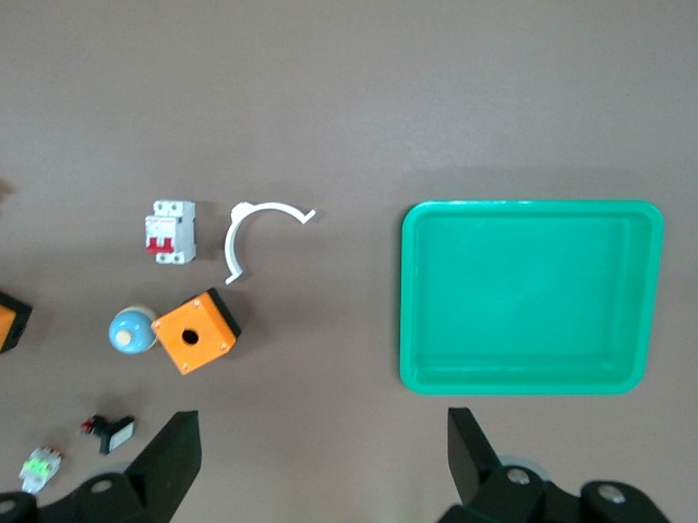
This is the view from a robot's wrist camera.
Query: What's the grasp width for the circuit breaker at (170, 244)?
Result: approximately 57mm
